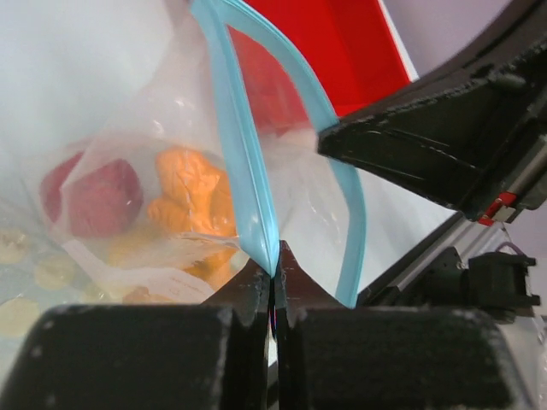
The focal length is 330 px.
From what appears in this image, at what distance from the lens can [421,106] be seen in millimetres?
133

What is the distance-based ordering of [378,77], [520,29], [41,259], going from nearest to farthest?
[520,29]
[41,259]
[378,77]

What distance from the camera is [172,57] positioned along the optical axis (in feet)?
1.271

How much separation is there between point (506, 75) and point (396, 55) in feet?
1.462

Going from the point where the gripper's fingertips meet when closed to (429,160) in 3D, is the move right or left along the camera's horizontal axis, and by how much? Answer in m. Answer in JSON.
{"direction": "right", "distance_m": 0.067}

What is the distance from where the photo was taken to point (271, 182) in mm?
423

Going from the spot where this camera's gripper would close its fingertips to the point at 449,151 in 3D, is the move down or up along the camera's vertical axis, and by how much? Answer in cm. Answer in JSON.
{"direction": "up", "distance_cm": 4.0}

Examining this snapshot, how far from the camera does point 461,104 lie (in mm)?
129

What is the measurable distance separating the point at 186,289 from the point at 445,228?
1.611 ft

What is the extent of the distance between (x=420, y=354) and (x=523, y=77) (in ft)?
0.426

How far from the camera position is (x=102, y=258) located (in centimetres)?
29.6

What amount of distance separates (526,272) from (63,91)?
0.566 metres

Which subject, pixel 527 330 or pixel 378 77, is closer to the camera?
pixel 378 77

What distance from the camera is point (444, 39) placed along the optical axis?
26.02 inches

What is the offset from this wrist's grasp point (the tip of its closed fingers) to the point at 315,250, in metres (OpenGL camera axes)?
(0.051, -0.041, -0.285)

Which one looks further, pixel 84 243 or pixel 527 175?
pixel 84 243

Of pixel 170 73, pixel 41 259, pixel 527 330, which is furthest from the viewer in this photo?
pixel 527 330

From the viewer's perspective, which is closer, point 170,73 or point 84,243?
point 84,243

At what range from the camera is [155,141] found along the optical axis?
0.350 metres

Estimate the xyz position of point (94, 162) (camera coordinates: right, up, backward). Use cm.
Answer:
(-17.4, 4.1, -31.2)

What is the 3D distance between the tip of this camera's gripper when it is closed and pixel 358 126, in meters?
0.064

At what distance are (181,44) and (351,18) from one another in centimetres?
30.4

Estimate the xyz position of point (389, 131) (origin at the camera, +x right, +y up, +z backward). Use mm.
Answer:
(47, 32, -141)

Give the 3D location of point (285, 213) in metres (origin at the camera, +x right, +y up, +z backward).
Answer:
(0.009, -0.010, -0.422)

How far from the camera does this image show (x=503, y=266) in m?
0.426

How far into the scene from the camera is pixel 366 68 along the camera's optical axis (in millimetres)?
548
